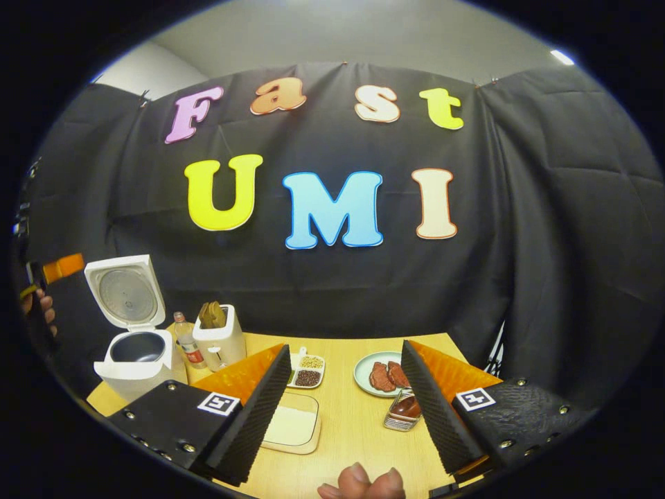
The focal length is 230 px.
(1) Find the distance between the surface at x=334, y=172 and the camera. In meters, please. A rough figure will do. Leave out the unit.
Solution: 0.76
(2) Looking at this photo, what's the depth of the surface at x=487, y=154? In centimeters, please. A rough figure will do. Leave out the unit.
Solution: 74
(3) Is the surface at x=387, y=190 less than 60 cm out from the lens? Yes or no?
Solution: No.
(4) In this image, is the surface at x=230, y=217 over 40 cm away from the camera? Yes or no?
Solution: Yes.
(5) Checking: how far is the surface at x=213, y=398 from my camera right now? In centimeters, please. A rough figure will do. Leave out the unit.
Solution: 6
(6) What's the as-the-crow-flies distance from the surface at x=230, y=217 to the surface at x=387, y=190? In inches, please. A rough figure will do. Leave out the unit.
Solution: 23
